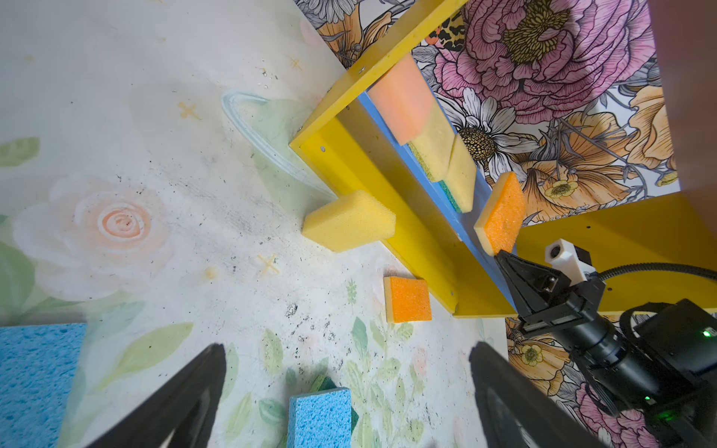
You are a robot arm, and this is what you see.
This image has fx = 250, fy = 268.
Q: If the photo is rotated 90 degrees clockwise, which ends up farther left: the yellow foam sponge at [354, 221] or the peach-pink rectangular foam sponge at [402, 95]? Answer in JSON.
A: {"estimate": "the yellow foam sponge"}
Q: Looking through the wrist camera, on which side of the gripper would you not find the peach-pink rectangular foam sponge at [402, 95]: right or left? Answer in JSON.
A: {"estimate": "left"}
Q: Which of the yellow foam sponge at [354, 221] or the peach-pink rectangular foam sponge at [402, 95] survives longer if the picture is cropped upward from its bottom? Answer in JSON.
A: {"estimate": "the peach-pink rectangular foam sponge"}
